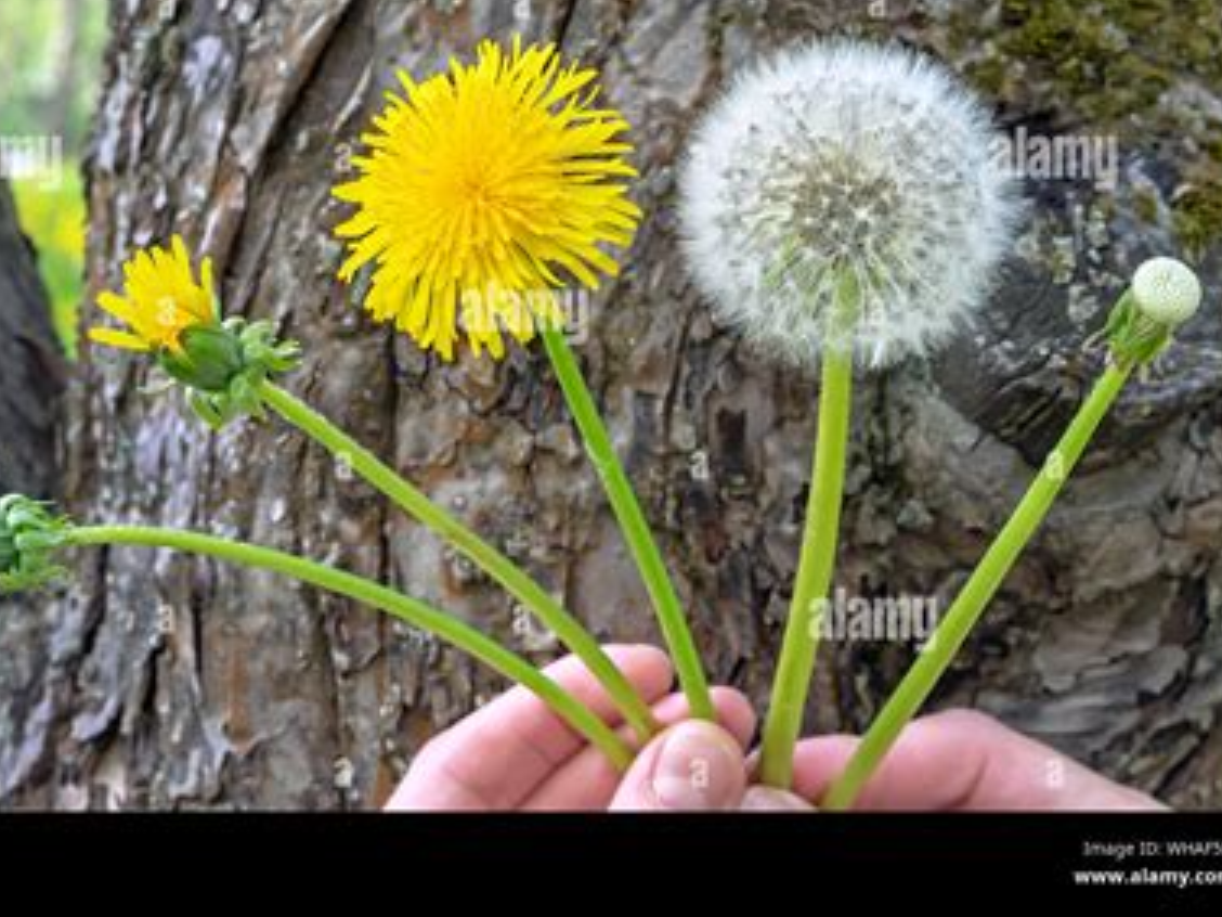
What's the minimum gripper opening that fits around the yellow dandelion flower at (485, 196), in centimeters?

4.4

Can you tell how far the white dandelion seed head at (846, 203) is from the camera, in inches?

14.2

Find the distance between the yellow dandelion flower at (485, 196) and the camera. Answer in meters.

0.362

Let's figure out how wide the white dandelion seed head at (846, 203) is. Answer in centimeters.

4.6

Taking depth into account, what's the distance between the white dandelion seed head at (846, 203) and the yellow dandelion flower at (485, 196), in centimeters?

4.9

